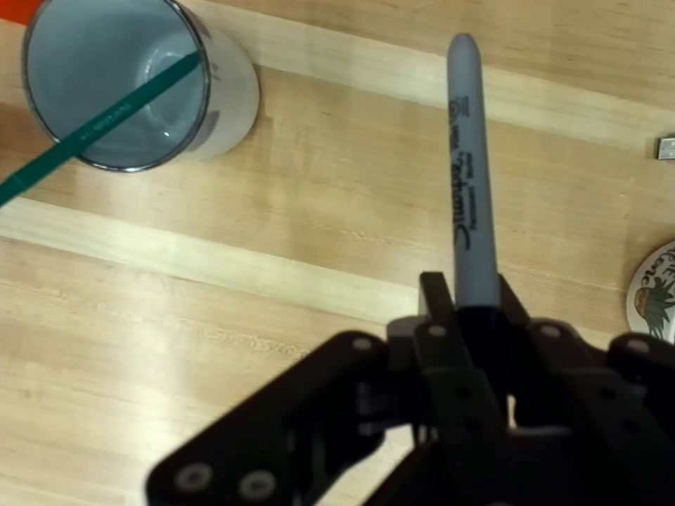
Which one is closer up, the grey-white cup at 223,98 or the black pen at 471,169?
The black pen.

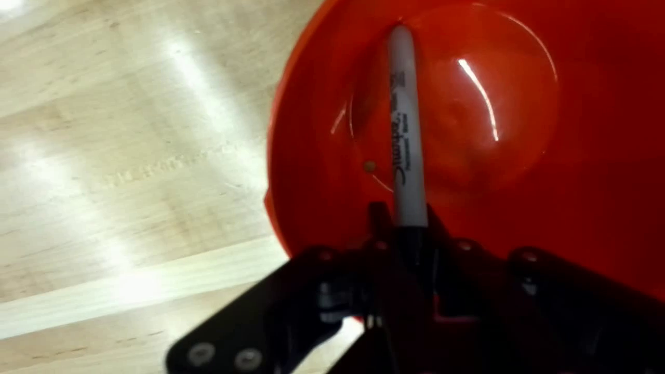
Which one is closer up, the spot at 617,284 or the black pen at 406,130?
The spot at 617,284.

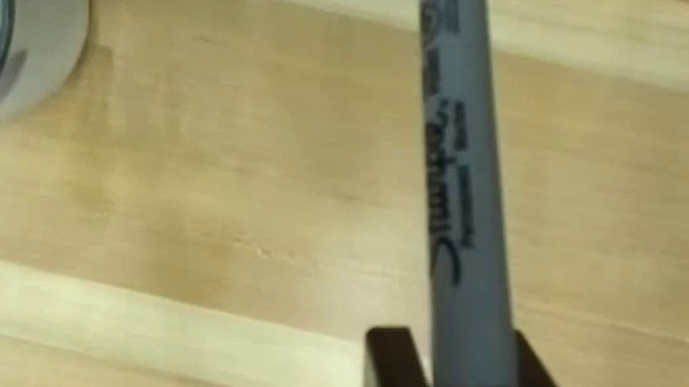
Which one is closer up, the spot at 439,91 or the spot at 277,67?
The spot at 439,91.

